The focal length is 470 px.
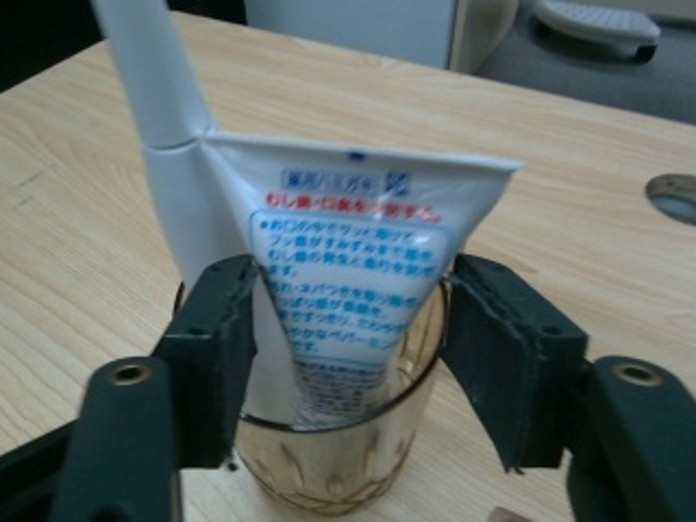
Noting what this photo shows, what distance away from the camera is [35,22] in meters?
1.071

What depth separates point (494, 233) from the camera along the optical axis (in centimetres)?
28.6

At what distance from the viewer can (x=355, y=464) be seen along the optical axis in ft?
0.426

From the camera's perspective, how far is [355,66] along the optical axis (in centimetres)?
42.8

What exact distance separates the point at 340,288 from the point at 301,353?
0.019m

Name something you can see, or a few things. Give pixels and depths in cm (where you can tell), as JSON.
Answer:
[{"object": "clear brownish cup", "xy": [338, 457]}, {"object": "white toothpaste tube", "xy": [346, 251], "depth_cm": 9.3}, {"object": "white toothbrush handle", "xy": [151, 75], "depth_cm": 8.8}]

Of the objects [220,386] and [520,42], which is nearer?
[220,386]

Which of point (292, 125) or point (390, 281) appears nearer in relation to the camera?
point (390, 281)

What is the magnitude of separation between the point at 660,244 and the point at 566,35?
1.666 meters

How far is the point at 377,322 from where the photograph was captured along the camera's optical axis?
97 mm

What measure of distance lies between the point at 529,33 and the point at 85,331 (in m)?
1.827

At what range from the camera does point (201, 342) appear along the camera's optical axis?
0.069 m

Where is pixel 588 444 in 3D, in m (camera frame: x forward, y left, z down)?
(0.069, -0.034, 0.026)

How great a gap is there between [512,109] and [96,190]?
315 mm

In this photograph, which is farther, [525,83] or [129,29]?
[525,83]

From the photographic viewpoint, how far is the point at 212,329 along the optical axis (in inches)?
2.79

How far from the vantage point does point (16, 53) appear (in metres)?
1.043

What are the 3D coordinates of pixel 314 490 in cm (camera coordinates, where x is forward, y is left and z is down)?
(15.6, 1.1, 7.6)
